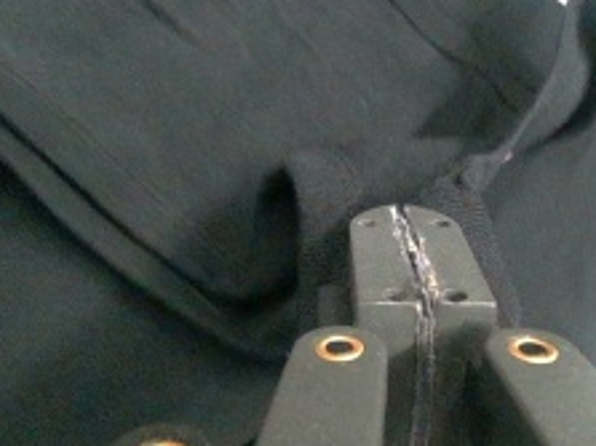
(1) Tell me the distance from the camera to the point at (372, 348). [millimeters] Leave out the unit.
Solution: 72
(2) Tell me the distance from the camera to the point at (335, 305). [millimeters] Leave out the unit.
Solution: 95
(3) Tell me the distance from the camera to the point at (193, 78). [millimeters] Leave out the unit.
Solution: 197
